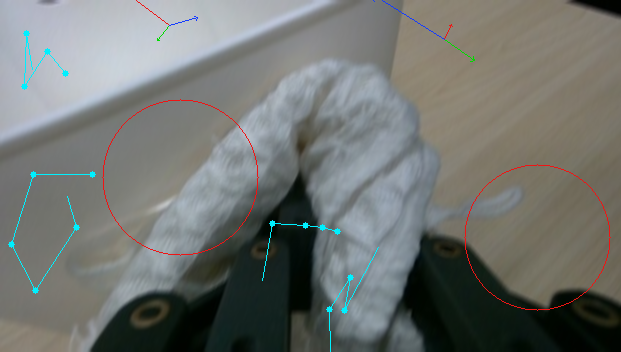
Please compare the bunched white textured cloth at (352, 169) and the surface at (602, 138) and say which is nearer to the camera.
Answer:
Should be the bunched white textured cloth at (352, 169).
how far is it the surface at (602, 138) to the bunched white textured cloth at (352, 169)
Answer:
25.7 cm or so.
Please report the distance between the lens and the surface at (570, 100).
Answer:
Around 25.8 cm.
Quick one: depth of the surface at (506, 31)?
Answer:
The depth is 32.5 cm.
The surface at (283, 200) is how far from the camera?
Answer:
Close to 8.9 cm.
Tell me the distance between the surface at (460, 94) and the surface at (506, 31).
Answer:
Around 11.8 cm.
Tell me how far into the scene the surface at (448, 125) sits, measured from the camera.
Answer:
Estimated at 25.2 cm.
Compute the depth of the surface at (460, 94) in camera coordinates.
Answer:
About 27.3 cm.
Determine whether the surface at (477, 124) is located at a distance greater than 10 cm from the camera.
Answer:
Yes.
